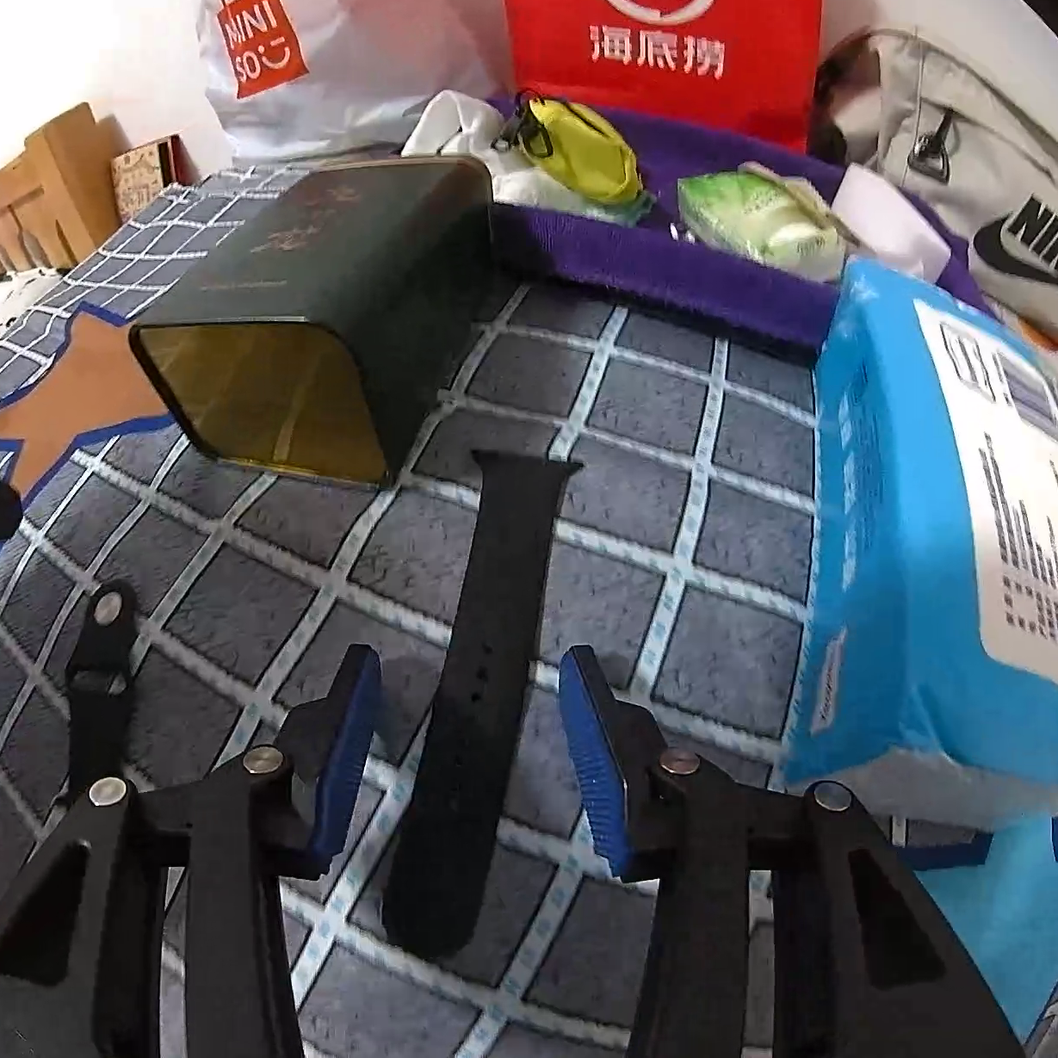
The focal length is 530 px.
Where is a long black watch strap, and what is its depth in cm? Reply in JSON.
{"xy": [445, 845], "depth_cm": 10.2}
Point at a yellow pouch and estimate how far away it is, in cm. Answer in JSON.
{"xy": [565, 139], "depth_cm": 19.5}
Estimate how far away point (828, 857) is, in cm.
4.9
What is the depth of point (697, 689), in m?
0.116
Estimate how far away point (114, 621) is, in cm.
13.5
